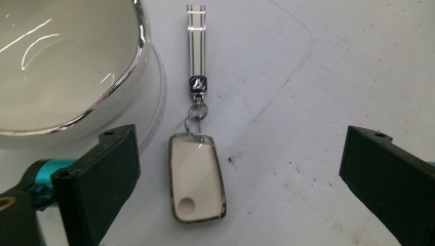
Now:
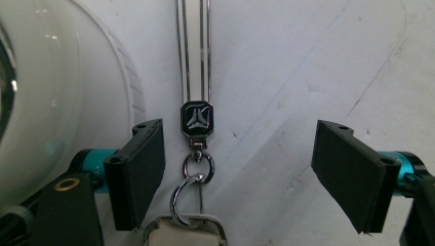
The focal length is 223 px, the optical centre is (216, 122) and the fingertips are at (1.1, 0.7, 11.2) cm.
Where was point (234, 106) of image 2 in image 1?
[218, 80]
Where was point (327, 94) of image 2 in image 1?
[270, 76]
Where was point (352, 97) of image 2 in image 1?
[284, 78]
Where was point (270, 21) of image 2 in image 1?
[238, 37]
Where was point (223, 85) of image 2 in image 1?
[212, 69]
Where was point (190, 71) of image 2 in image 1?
[194, 61]
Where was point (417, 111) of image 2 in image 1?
[319, 86]
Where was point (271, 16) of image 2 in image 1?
[239, 35]
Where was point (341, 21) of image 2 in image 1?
[277, 39]
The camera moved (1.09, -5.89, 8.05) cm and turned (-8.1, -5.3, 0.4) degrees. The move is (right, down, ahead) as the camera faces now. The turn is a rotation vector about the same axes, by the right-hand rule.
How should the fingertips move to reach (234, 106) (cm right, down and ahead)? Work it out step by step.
In image 1: (218, 80)
Lens distortion: small
Without the rotation = (218, 80) rotated by (8.1, 5.3, -0.4) degrees = (239, 46)
Disparity in y = 46 - 106 = -60 px
Pixels from centre = 46 - 122 = -76 px
Depth = (focal length × move down - pixels from centre × move ahead) / disparity = (223 × (-5.89) - (-76) × 8.05) / (-60) = (-1313.47 - (-611.8)) / (-60) = -701.67 / (-60) = 11.7 cm
Right of the camera = (x - centre x) × depth / focal length = (234 - 216) × 11.7 / 223 = 0.9 cm
Down from the camera = (y - centre y) × depth / focal length = (106 - 122) × 11.7 / 223 = -0.8 cm
Offset = (right, down, depth) - fingertips = (0.9, -0.8, 11.7) - (1.1, 0.7, 11.2) = (-0.2, -1.5, 0.5) cm
Between the fingers? maybe
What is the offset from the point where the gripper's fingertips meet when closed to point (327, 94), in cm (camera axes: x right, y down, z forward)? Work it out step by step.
In image 1: (270, 76)
Lens distortion: small
Without the rotation = (270, 76) rotated by (8.1, 5.3, -0.4) degrees = (295, 40)
Disparity in y = 40 - 94 = -54 px
Pixels from centre = 40 - 122 = -82 px
Depth = (focal length × move down - pixels from centre × move ahead) / disparity = (223 × (-5.89) - (-82) × 8.05) / (-54) = (-1313.47 - (-660.1)) / (-54) = -653.37 / (-54) = 12.1 cm
Right of the camera = (x - centre x) × depth / focal length = (327 - 216) × 12.1 / 223 = 6.0 cm
Down from the camera = (y - centre y) × depth / focal length = (94 - 122) × 12.1 / 223 = -1.5 cm
Offset = (right, down, depth) - fingertips = (6.0, -1.5, 12.1) - (1.1, 0.7, 11.2) = (4.9, -2.2, 0.9) cm
Between the fingers? no
